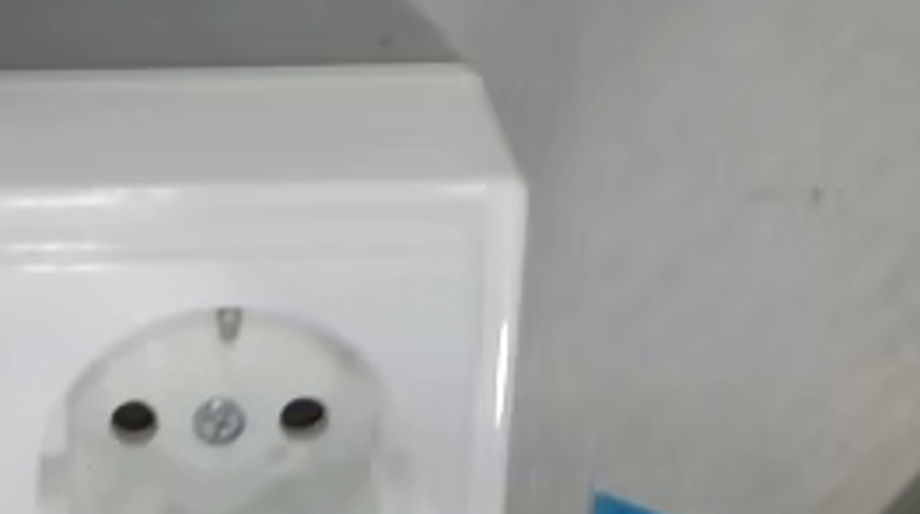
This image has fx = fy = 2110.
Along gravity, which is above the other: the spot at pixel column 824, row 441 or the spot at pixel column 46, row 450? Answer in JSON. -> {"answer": "spot at pixel column 46, row 450"}
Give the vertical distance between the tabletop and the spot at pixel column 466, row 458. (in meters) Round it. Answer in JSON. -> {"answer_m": 0.05}
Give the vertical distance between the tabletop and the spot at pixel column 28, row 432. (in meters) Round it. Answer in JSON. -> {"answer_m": 0.05}
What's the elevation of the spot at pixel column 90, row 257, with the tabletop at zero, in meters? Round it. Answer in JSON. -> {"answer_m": 0.05}
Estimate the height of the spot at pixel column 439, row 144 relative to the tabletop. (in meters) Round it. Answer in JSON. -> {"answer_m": 0.03}
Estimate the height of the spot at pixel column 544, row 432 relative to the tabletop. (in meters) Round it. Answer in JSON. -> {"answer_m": 0.00}
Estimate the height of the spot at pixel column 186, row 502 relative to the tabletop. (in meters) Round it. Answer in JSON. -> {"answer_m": 0.03}
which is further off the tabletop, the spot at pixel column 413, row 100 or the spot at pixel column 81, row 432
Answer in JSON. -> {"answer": "spot at pixel column 81, row 432"}
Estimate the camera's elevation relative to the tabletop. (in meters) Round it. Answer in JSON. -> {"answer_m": 0.25}
